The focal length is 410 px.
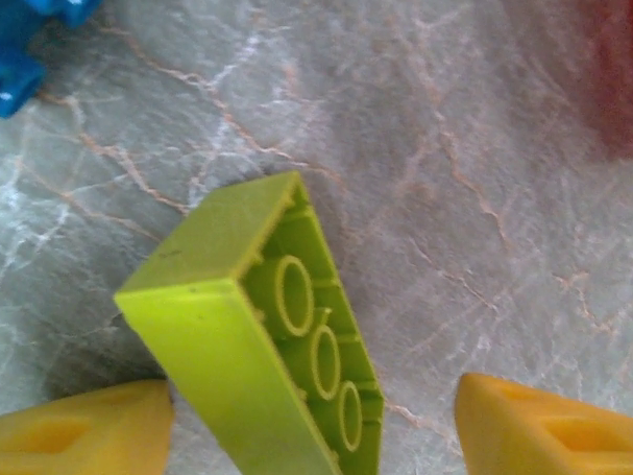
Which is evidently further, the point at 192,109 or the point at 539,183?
the point at 539,183

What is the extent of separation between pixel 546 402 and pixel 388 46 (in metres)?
0.074

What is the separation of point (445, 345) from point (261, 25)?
96 millimetres

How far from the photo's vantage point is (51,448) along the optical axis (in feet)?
0.231

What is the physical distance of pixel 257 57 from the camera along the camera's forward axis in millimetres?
73

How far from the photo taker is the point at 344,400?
0.283ft

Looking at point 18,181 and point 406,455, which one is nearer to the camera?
point 18,181

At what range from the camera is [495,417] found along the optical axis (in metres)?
0.075

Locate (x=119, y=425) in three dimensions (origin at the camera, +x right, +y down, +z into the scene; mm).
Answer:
(-34, 32, 69)

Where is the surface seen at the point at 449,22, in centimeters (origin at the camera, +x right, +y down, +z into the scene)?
(2.8, -4.4, 8.4)

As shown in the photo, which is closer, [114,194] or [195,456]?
[114,194]

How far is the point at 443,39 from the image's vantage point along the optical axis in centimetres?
8.5

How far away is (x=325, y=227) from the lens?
0.091 meters

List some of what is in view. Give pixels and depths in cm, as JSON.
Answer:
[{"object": "lime green brick", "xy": [258, 357], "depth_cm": 5.4}]

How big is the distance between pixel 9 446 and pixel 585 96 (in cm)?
14.2

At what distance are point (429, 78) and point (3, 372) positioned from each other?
103 mm

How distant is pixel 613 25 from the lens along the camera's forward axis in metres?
0.099

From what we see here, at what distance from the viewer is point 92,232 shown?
0.242 ft
